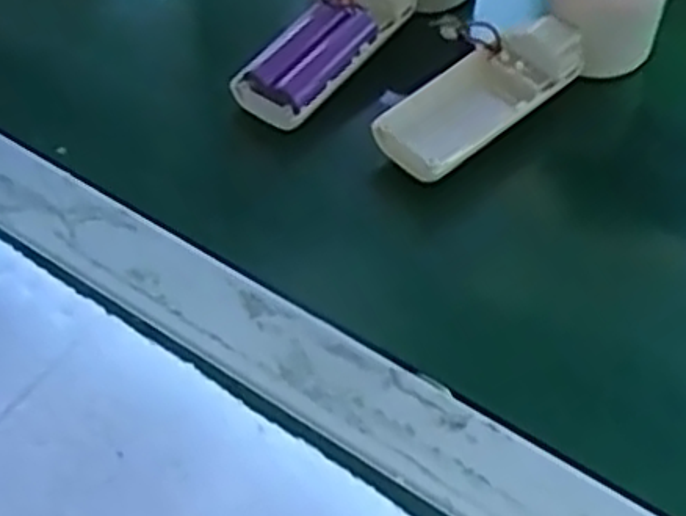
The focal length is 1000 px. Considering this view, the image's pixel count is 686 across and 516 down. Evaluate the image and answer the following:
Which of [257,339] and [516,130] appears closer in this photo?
[257,339]

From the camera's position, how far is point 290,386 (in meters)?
0.388

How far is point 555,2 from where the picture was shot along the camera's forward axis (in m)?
0.483

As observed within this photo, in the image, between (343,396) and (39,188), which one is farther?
(39,188)

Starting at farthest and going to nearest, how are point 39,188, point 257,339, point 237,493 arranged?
point 39,188
point 257,339
point 237,493

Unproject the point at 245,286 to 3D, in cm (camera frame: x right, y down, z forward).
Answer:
(-4.1, 1.2, 41.9)

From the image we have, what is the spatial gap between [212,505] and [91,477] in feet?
0.135

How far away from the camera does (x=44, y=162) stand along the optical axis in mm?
471

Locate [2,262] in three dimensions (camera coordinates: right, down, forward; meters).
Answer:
(-0.133, 0.002, 0.384)

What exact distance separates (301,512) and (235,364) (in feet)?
0.290

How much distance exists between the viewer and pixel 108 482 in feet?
1.075

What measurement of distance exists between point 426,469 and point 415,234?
13.1 cm

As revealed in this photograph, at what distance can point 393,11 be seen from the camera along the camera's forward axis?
50.3 centimetres

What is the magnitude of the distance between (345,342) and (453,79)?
15.0 centimetres

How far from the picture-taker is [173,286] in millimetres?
424

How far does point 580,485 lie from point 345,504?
9.3cm

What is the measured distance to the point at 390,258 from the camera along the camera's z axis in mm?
470

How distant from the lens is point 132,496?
0.326m

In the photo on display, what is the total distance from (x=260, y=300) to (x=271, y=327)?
0.043ft

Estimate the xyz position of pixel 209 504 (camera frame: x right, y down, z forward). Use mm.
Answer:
(-44, 80, 325)

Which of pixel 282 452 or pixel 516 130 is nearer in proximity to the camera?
pixel 282 452

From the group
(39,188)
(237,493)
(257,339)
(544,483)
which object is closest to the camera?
(237,493)

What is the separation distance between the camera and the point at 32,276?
383 mm
